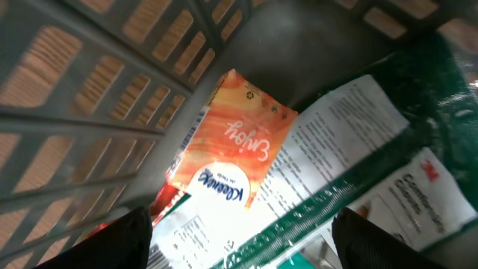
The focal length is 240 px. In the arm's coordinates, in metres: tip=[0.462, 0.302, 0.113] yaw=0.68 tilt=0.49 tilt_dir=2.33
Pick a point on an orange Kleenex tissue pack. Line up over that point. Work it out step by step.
Orange Kleenex tissue pack: at (229, 148)
Spot straight below the gripper: (242, 194)
Offset right in the picture ≈ -0.008 m
Offset up in the picture ≈ 0.027 m
Picture right, in the arm's axes = (cos(yaw), sin(yaw)) = (cos(0.68), sin(0.68)) = (0.778, 0.629)
Picture up, in the arm's axes = (-sin(yaw), cos(yaw)) = (-0.629, 0.778)
Move = offset right * picture right + offset up * picture up = -0.008 * (0.778, 0.629) + 0.027 * (-0.629, 0.778) = (-0.023, 0.016) m
New position = tip + move = (0.462, 0.302) + (-0.023, 0.016) = (0.439, 0.318) m
Length of the move = sqrt((-0.023)^2 + 0.016^2) = 0.028 m
Lined up to begin with (within 0.02 m)? 0.028 >= 0.02, so no
